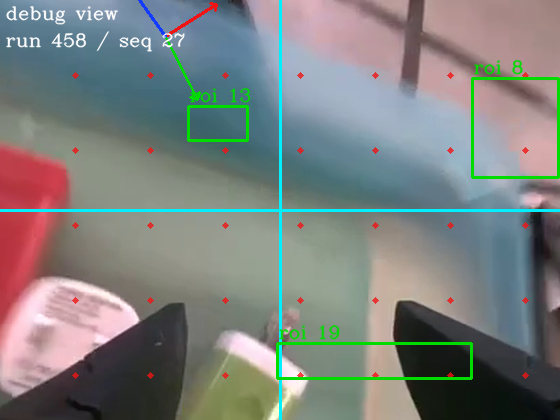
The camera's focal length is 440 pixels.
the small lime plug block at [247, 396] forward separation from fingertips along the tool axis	0.5 centimetres.
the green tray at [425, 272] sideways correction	6.4 centimetres to the right.
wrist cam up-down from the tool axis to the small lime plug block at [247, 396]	2.8 centimetres down.
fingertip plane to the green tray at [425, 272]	8.2 centimetres.
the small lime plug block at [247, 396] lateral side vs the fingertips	Left.
